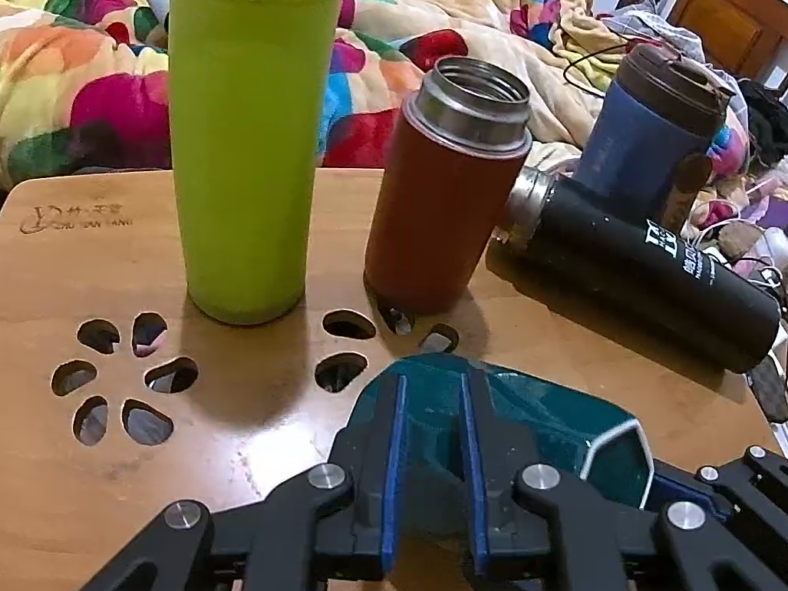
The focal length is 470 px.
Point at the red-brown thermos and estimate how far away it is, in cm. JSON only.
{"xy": [444, 186], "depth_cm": 19.6}
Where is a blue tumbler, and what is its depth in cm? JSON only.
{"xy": [655, 133], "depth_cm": 26.4}
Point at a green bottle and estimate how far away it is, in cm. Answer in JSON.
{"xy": [248, 117], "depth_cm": 14.6}
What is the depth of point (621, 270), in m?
0.27
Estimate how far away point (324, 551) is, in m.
0.07
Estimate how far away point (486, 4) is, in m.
0.91
